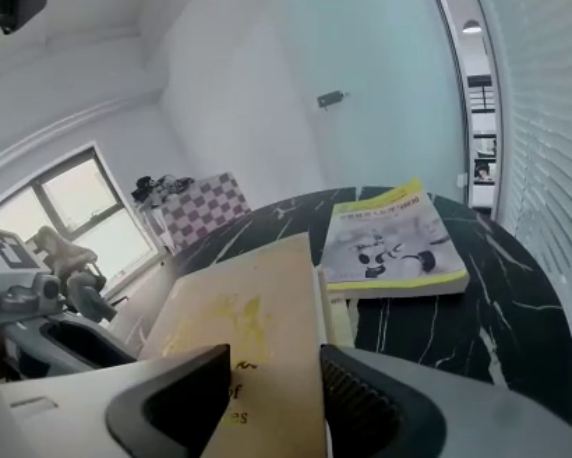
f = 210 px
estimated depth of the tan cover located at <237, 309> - 0.12m
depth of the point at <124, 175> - 2.34m
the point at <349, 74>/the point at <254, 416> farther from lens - The point at <349, 74>
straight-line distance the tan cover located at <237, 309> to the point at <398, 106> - 1.53m
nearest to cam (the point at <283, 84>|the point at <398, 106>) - The point at <398, 106>
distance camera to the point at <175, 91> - 2.21m
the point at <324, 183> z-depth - 1.81m
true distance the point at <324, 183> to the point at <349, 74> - 0.87m
